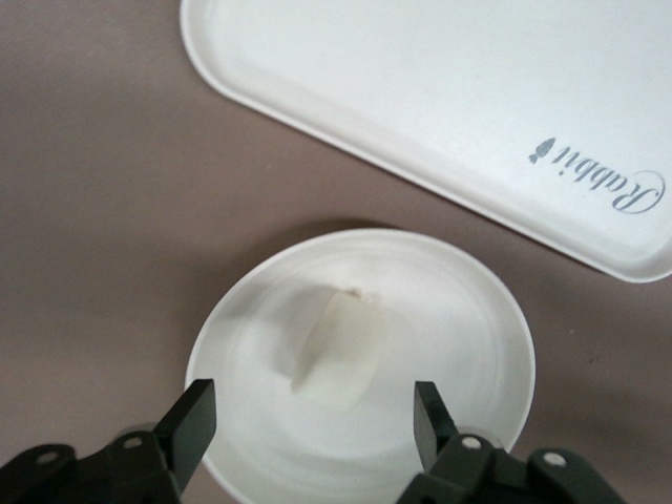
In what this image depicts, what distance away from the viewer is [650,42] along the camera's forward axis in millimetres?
207

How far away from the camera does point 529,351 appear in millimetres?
225

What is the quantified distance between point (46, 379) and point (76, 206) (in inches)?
4.22

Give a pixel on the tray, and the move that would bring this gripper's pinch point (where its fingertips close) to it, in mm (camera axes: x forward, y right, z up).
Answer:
(440, 93), offset (42, 62, 145)

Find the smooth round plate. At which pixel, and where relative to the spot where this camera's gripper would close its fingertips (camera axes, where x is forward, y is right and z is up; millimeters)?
[463,315], offset (74, 83, 28)

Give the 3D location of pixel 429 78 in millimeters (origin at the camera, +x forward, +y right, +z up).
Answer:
(204, 46, 90)

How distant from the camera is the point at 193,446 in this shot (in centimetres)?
13.2

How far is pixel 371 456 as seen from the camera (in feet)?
0.869

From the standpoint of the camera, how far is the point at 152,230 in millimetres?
217

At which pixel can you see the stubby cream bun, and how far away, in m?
(338,350), 0.207 m

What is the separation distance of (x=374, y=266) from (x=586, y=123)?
0.451 feet

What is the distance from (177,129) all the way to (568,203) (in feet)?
0.706

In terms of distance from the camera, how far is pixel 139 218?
0.214 metres

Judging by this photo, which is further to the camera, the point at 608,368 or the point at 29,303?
the point at 608,368

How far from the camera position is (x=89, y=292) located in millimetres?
223

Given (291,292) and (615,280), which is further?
(615,280)

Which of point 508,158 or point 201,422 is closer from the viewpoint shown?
point 201,422

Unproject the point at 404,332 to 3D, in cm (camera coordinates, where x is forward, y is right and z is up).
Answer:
(24.4, 3.9, -4.5)

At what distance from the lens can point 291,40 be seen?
0.632 feet

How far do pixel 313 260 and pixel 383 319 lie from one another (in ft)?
0.168
